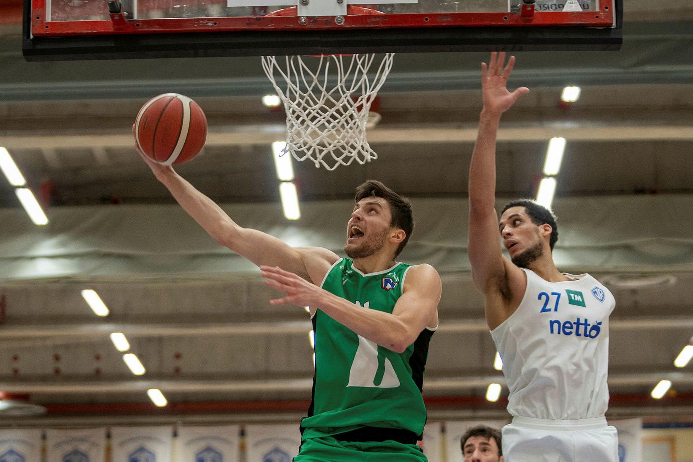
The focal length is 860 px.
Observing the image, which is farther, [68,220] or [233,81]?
[68,220]

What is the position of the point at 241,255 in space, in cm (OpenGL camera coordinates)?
(-52, -12, -429)

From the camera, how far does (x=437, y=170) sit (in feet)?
41.5

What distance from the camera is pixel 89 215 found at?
36.0 ft

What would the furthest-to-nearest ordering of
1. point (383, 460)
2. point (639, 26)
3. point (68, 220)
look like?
point (68, 220), point (639, 26), point (383, 460)

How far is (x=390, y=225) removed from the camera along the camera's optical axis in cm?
437

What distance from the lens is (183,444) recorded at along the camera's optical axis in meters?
16.6

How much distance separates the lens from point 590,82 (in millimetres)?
7926

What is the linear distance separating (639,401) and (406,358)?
15.1 m

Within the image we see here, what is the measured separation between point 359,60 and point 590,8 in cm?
187

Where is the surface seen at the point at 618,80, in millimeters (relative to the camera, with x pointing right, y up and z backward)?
(2483, 1377, -7863)

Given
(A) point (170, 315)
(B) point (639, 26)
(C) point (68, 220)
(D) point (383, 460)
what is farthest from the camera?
(A) point (170, 315)

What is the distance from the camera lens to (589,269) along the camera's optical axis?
395 inches

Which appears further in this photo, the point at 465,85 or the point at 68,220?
the point at 68,220

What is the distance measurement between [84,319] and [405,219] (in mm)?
10989

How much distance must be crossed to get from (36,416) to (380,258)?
15.8 meters

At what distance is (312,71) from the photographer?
23.3 feet

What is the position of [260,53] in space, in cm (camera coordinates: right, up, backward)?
(-43, 89, -432)

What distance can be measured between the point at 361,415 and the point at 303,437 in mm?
318

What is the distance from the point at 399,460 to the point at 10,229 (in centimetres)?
875

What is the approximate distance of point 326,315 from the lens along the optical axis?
13.3 ft

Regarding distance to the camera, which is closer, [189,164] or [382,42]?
[382,42]

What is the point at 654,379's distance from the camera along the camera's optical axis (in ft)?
51.8
